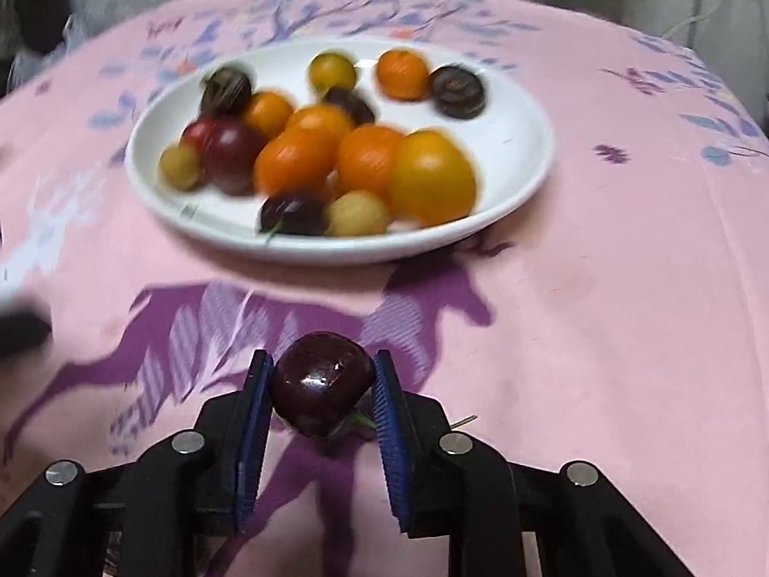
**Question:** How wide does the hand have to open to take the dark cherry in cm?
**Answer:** Approx. 2.5 cm

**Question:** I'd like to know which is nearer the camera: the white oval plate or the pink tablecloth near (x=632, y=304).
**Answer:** The pink tablecloth

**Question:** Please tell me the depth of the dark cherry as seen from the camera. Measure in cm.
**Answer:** Approx. 10.9 cm

